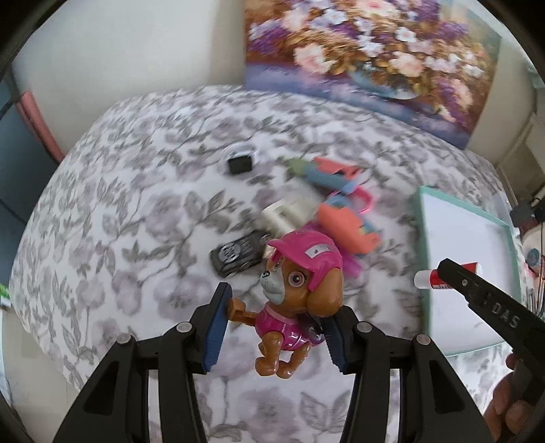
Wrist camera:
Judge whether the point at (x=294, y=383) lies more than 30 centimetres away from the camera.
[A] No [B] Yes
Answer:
[A]
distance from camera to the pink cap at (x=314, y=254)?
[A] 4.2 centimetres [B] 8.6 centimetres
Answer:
[B]
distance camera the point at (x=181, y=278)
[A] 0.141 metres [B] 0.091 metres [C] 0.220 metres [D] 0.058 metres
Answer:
[C]
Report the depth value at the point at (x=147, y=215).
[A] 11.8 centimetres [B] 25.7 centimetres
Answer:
[B]
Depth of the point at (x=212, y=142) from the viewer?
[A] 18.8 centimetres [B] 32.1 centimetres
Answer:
[B]
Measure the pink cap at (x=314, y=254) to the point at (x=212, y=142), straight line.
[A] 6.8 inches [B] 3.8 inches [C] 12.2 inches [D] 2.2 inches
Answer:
[C]
